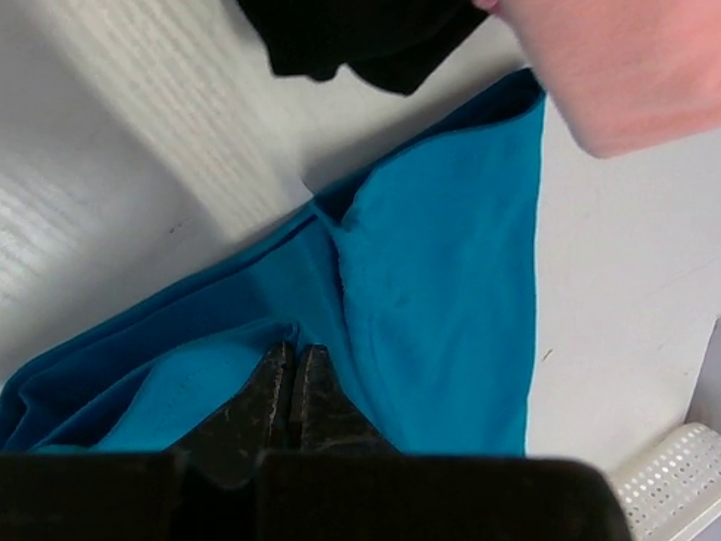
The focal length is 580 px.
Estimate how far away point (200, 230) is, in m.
0.17
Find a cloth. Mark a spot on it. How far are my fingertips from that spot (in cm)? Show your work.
Where the fingertips would meet: pixel (300, 356), depth ≈ 14.9 cm
Cloth: pixel (377, 3), depth ≈ 12.0 cm
Forward = object depth - fingertip depth = 12.0 - 14.9 = -2.9 cm
Right of the fingertips ≈ 1.7 cm
Down from the fingertips ≈ -7.7 cm
Total distance = √(forward² + right² + down²) = √((-2.9)² + 1.7² + (-7.7)²) = 8.4 cm
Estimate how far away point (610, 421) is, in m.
0.53
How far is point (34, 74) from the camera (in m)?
0.13
